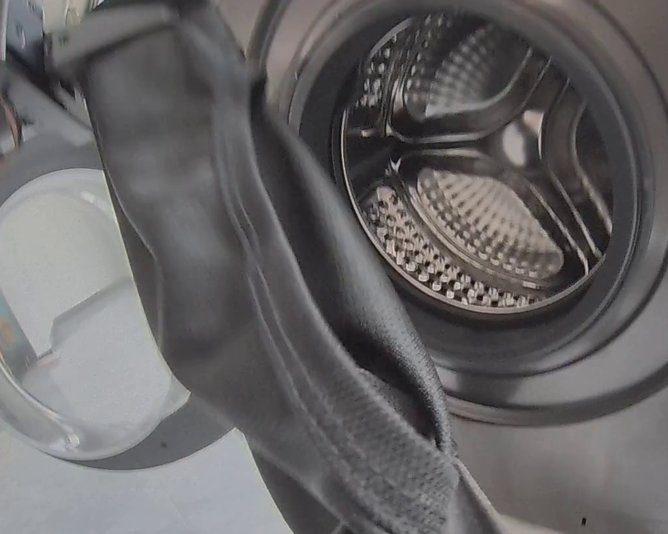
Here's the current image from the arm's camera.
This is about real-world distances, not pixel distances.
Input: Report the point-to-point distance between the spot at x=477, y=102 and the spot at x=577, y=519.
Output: Approx. 23.7 inches
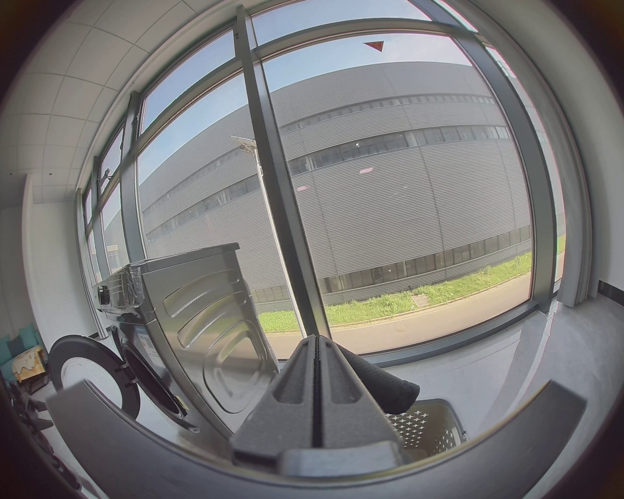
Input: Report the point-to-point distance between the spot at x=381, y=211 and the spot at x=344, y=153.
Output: Approx. 13.4 inches
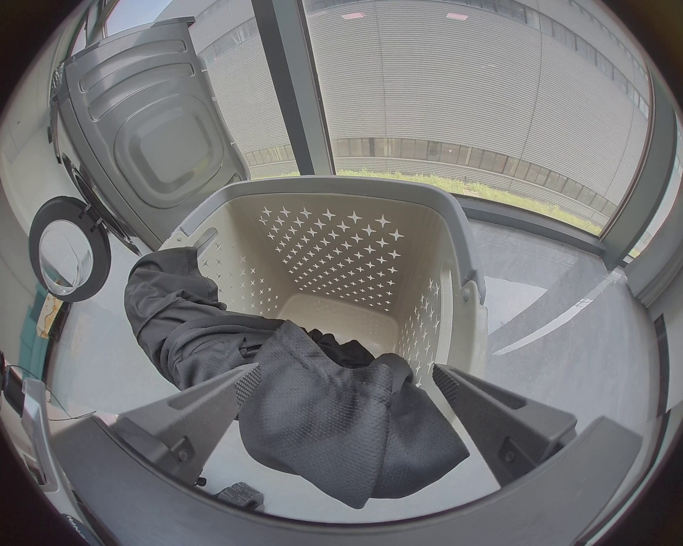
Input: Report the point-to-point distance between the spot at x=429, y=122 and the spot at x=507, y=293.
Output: Approx. 24.2 inches
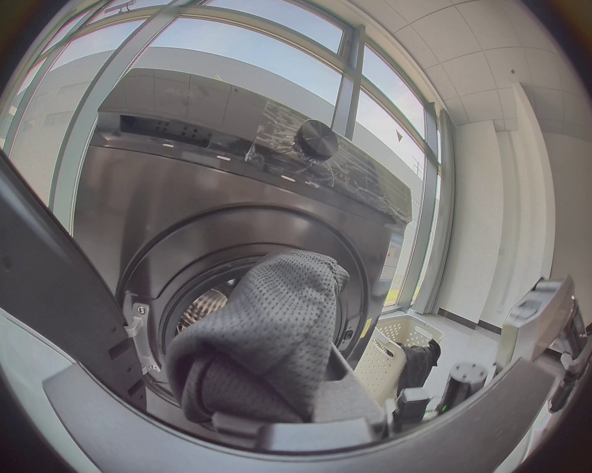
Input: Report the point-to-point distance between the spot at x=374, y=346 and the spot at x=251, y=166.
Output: Approx. 29.9 inches
